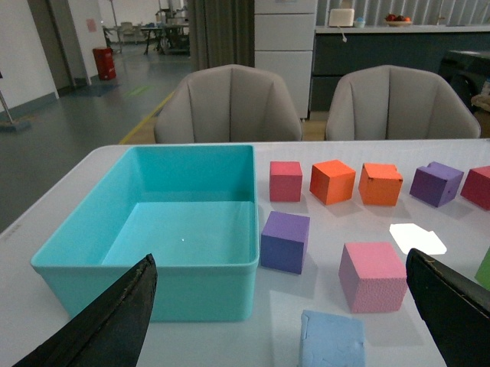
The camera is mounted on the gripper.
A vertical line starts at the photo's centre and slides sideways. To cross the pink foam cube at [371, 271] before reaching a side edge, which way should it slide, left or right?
Right.
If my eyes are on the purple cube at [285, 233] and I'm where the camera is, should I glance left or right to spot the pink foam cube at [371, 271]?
Right.
